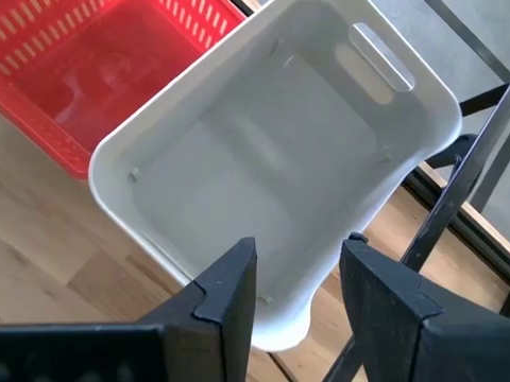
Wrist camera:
Question: Horizontally in the photo, is the path from the white basket seen at column 269, row 150 to the red basket seen at column 66, row 62 to the right or to the left?
Answer: left

Question: So the gripper's too close to the red basket seen at column 66, row 62 — which way should it move in the image, up or down?
Answer: down

Question: If the white basket seen at column 269, row 150 is your reference, is the red basket seen at column 66, row 62 up or down in this image?
Answer: up

